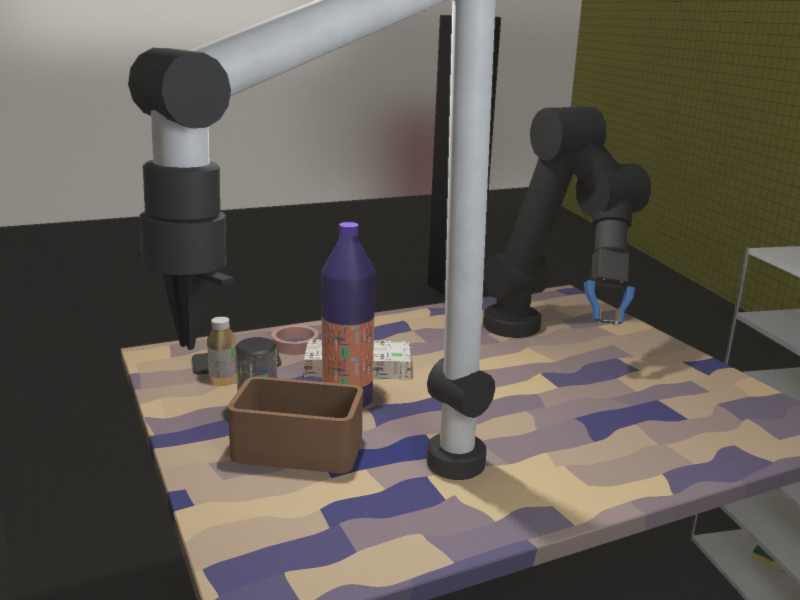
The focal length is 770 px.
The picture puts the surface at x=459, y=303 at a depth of 3 ft.
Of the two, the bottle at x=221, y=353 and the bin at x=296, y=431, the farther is the bottle.
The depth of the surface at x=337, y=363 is 4 ft.
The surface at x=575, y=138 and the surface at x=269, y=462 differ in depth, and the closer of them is the surface at x=269, y=462.
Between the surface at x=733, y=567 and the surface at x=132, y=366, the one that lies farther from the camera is the surface at x=733, y=567.
